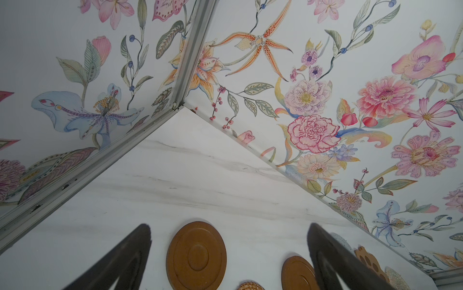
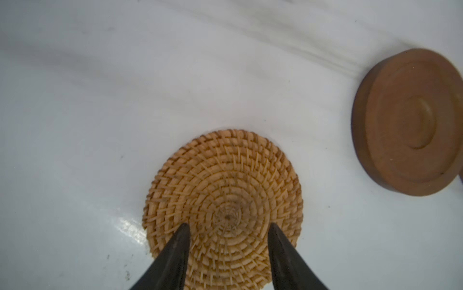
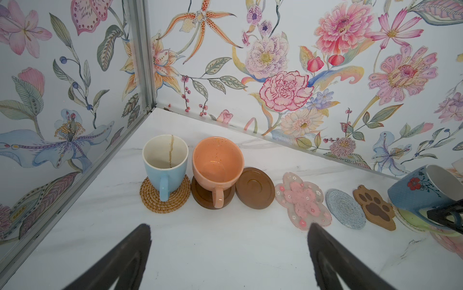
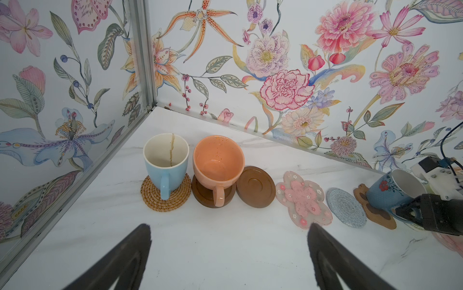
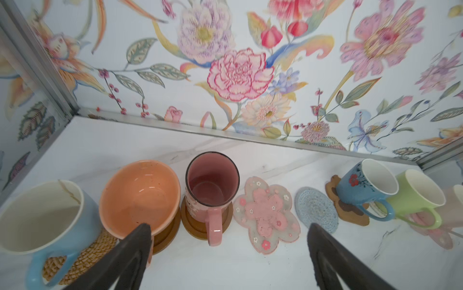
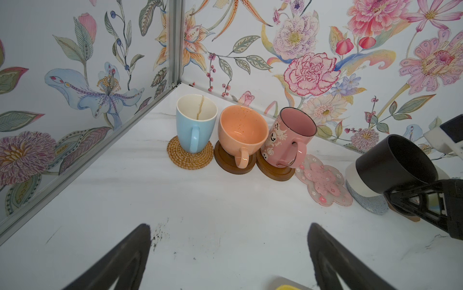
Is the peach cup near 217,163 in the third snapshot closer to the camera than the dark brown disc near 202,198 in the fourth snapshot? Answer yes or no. No.
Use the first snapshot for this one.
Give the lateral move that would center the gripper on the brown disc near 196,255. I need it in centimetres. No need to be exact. Left: 6 cm.
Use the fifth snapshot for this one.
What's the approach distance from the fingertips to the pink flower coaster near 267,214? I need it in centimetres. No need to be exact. 20 cm.
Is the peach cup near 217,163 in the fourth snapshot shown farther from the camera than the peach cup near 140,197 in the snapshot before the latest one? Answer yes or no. Yes.
